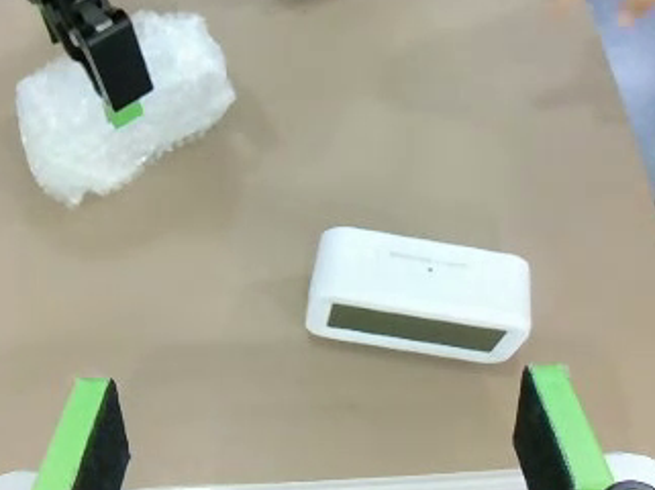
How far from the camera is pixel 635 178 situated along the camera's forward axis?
57.1cm

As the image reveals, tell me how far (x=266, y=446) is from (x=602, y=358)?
0.241 metres

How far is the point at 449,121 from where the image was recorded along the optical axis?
0.579 meters

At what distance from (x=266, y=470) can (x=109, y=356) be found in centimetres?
12.7

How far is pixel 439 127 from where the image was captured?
0.576 meters

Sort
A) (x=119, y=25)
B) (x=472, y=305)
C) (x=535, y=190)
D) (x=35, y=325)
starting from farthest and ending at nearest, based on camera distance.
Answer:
(x=535, y=190)
(x=35, y=325)
(x=472, y=305)
(x=119, y=25)

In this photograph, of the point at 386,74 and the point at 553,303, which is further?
the point at 386,74

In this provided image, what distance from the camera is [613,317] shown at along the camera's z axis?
1.691 feet

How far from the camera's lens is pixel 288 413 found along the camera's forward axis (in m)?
0.468

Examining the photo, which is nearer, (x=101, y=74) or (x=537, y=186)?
(x=101, y=74)

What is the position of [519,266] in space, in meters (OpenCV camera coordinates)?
(0.118, 0.014, 0.448)

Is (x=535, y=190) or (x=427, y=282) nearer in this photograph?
(x=427, y=282)

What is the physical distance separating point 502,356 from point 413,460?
88 mm

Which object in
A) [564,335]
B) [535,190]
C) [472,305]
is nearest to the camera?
[472,305]

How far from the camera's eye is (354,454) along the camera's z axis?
0.459m

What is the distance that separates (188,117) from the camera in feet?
1.669

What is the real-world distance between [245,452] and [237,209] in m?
0.174

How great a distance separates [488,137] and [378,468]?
273mm

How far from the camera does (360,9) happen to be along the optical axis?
24.56 inches

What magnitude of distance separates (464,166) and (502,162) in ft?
0.108

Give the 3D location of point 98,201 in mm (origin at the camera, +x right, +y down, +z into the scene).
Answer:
(-166, -30, 521)

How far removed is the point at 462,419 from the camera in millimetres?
475

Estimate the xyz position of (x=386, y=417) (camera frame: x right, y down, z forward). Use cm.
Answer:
(3.8, 11.2, 47.2)
